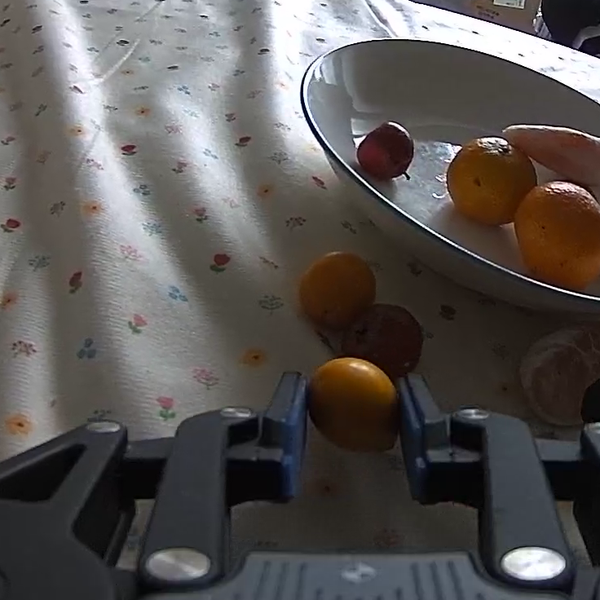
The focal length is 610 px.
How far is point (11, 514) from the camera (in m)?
0.061
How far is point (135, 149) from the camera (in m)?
0.247
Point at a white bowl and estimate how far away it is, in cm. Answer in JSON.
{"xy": [363, 75], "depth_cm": 29.8}
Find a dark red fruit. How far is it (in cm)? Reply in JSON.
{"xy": [384, 340], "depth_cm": 17.9}
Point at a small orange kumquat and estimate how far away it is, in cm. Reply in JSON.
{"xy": [355, 413], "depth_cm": 13.4}
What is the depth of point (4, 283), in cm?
17.7
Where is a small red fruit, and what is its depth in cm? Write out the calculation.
Location: (386, 150)
Opposite edges: (371, 131), (401, 174)
Apparent size = √((401 - 371)² + (174 - 131)²) = 52 px
True size ≈ 2.3 cm
Depth = focal length · true size / apparent size = 610 · 2.3 / 52 = 27.0 cm
